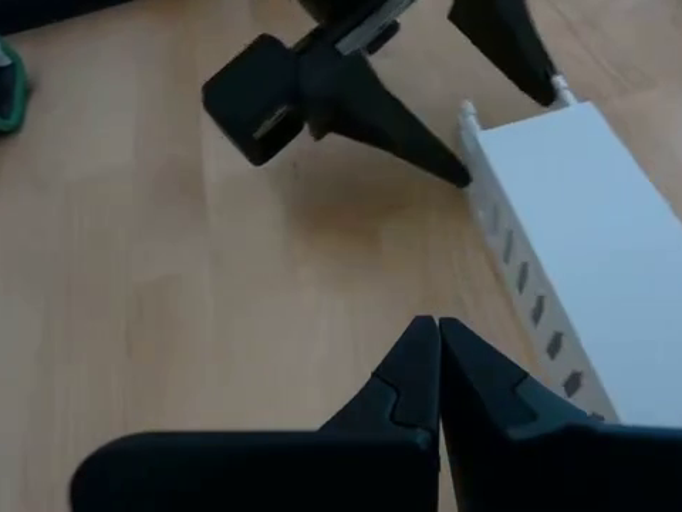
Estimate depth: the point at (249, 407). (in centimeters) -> It's about 19.9 centimeters away.
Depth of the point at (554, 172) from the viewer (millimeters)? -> 167 millimeters, roughly.
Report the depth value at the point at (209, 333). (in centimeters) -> Roughly 22.2 centimeters.
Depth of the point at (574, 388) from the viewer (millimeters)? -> The point at (574, 388) sits about 149 millimeters away.
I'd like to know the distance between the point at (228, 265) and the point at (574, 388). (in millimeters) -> Just about 167 millimeters.
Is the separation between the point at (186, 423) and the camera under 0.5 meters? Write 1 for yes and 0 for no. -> 1
